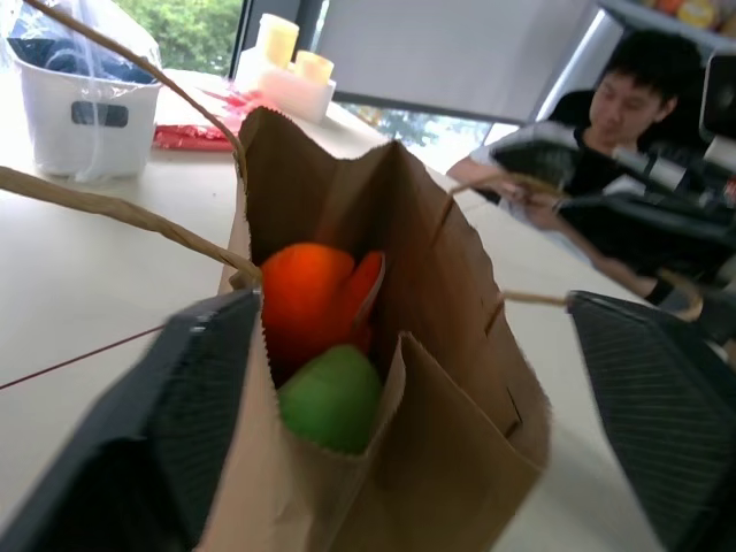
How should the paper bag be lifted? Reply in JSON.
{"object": "paper bag", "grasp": "both twisted handles", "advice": "lift gently and keep it upright"}
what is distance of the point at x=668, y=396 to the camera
68 mm
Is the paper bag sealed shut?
No, it's open.
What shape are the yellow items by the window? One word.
Cylindrical
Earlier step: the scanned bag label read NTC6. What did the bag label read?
The bag label read NTC6.
